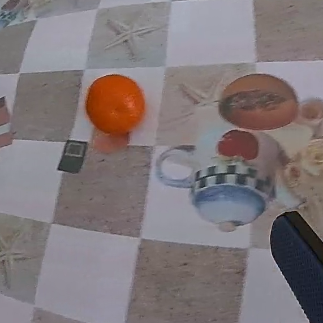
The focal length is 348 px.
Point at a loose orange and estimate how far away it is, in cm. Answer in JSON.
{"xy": [115, 103], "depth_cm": 22.1}
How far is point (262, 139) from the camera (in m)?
0.205
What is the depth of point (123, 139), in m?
0.243
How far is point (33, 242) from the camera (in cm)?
23.2
